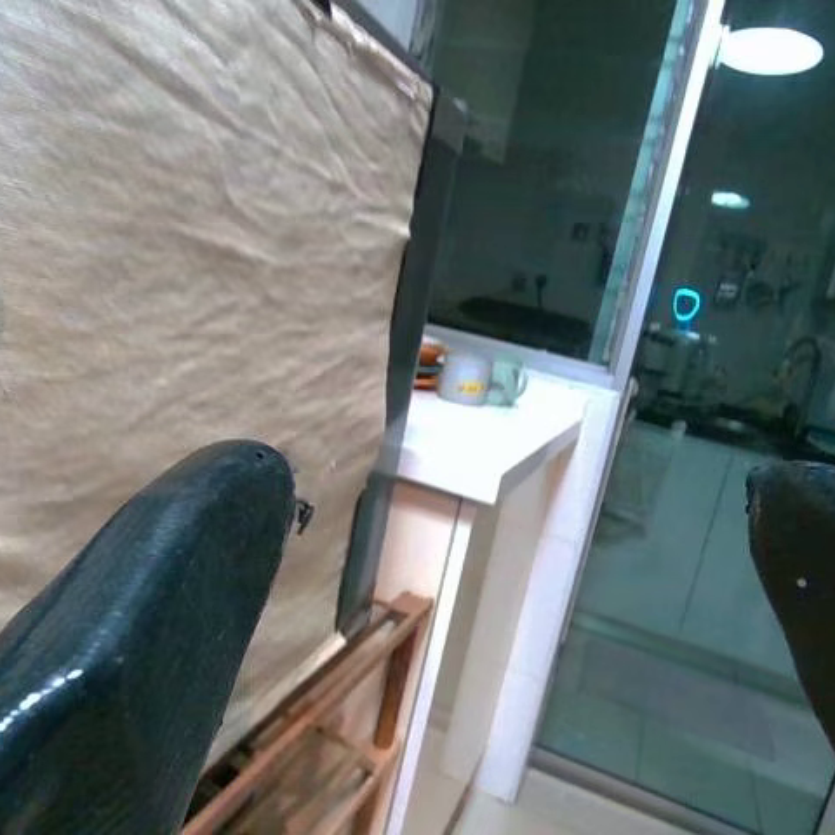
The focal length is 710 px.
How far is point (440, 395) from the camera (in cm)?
101.5
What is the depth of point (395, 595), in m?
0.77
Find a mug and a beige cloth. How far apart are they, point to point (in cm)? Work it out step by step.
Mug: pixel (465, 378), depth ≈ 101.3 cm
Beige cloth: pixel (187, 173), depth ≈ 31.0 cm
Offset in the image plane ≈ 13.8 cm
Depth offset = 101.3 - 31.0 = 70.3 cm
Total distance = √(offset in the image plane² + depth offset²) = √(13.8² + 70.3²) = 71.6 cm
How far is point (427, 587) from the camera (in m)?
0.78
